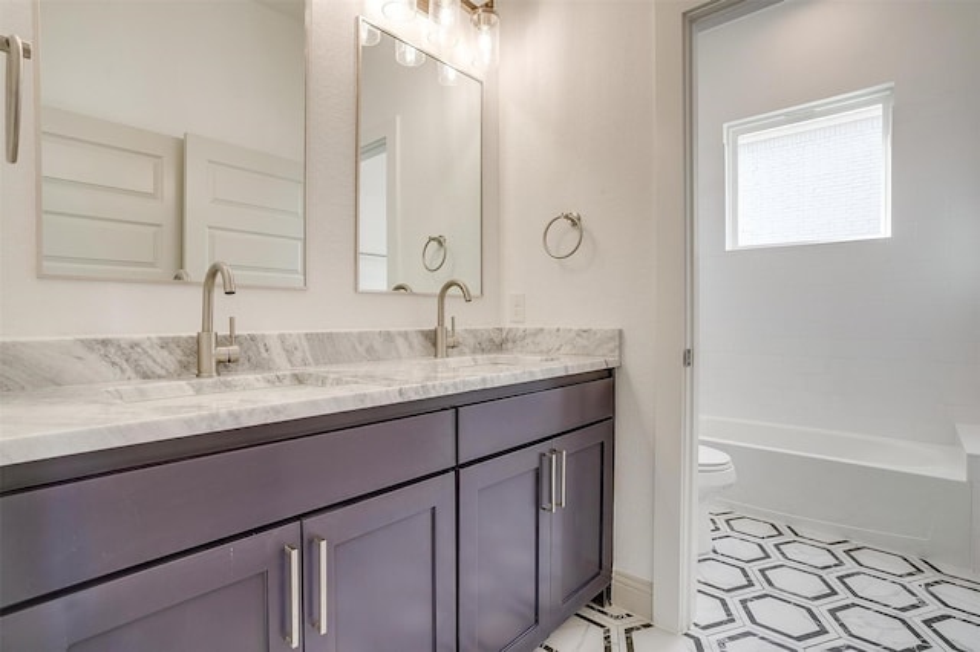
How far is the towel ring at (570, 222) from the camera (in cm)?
189.6
